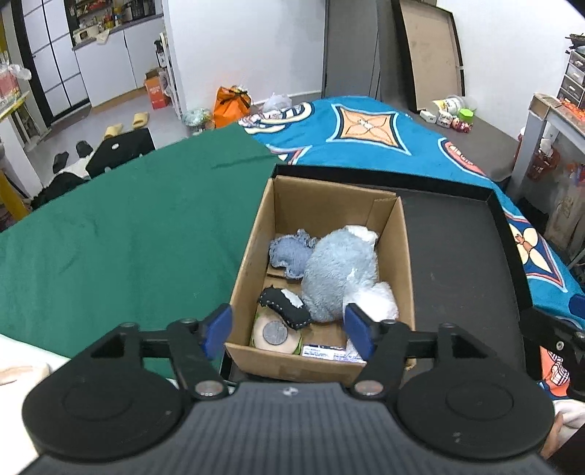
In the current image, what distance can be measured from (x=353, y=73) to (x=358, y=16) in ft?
1.186

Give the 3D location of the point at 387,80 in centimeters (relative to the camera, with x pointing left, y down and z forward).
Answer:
(-30.5, -50.8, 69.9)

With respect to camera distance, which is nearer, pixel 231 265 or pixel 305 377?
pixel 305 377

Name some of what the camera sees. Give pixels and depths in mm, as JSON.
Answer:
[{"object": "large grey-blue plush", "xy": [340, 270], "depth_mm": 252}, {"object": "brown cardboard box", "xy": [251, 255], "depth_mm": 247}, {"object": "green cloth", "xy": [128, 227], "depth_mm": 417}, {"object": "shallow black tray", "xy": [456, 255], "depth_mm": 354}, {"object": "blue patterned blanket", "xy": [365, 128], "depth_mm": 579}, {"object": "grey disc", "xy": [274, 333], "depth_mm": 254}]

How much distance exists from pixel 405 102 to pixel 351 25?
835mm

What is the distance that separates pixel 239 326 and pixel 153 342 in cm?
14.4

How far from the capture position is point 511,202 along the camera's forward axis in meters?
0.421

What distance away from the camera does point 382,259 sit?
0.319 meters

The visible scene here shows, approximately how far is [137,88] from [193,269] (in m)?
2.519

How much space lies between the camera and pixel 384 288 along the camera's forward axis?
0.244 m

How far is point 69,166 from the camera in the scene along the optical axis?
1.326 metres

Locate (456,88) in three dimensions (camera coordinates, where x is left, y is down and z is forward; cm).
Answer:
(-65.1, -60.5, 78.4)

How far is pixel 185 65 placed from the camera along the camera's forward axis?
1.134 m

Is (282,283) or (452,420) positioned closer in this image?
(452,420)

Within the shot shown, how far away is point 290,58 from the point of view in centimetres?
137.0

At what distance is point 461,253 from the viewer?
0.356 metres

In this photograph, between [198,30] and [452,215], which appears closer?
[452,215]

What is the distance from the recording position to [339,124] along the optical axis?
1.931 ft
